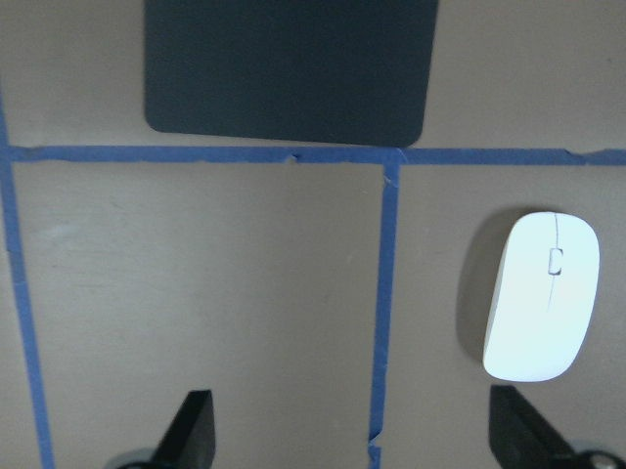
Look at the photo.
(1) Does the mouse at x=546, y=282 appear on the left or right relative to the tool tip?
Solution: Right.
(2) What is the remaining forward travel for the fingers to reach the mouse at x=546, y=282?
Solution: 11.5 centimeters.
